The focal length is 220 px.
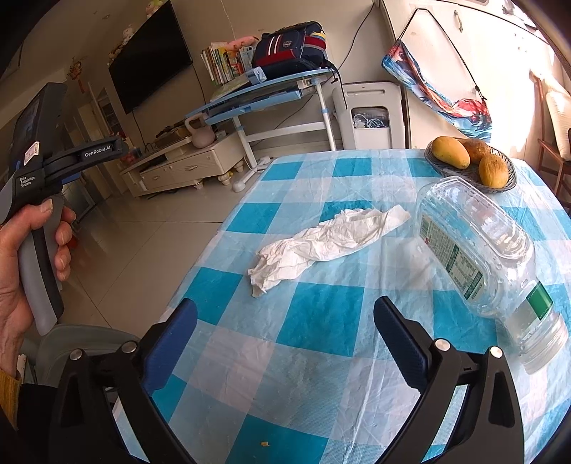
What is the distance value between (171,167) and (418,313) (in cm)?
188.5

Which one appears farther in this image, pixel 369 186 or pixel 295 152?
pixel 295 152

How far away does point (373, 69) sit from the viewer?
924 mm

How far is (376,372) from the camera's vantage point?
10.9 centimetres

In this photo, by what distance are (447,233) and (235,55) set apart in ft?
5.038

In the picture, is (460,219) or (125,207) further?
(125,207)

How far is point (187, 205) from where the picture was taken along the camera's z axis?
149.0 cm

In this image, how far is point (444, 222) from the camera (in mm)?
122

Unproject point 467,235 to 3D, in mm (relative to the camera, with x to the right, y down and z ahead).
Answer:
(115, -2, 103)

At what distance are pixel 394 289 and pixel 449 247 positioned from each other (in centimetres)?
5.3

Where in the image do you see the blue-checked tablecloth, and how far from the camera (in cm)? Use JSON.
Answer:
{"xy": [314, 314], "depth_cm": 15.4}

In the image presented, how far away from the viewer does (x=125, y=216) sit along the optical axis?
1959mm

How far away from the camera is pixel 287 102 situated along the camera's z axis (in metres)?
1.260

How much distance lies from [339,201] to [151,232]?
153.6cm

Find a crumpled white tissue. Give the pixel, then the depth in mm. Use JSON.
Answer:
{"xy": [321, 243], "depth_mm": 189}

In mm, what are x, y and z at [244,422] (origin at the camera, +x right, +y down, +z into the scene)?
(-26, 118, 103)

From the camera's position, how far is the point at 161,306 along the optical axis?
2.667 feet

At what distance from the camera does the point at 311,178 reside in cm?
30.1

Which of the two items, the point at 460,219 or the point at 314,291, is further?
the point at 314,291

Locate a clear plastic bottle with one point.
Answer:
(478, 253)
